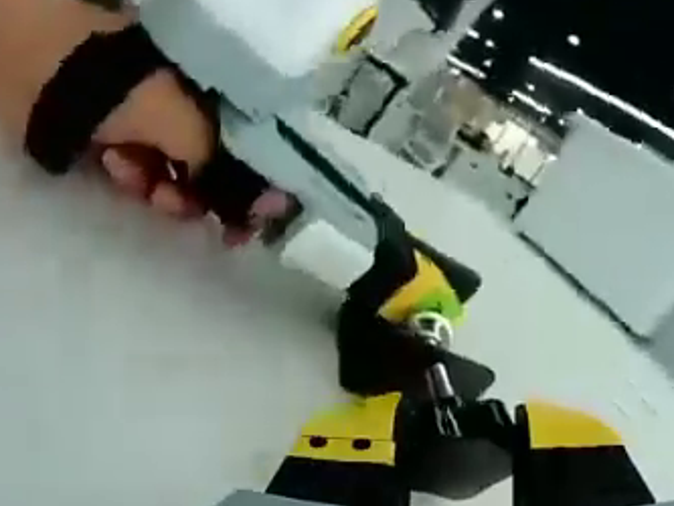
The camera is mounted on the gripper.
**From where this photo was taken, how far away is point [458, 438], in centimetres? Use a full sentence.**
Point [458, 438] appears at a camera distance of 9.6 centimetres.

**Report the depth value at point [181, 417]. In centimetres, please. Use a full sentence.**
The camera sees point [181, 417] at a depth of 10.6 centimetres.

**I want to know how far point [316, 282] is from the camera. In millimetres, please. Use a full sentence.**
Point [316, 282] is at a depth of 212 millimetres.

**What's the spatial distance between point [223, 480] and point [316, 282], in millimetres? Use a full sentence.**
The Euclidean distance from point [223, 480] to point [316, 282] measures 125 millimetres.

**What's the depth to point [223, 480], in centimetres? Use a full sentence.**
The estimated depth of point [223, 480] from the camera is 9.6 centimetres.

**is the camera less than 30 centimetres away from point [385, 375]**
Yes.

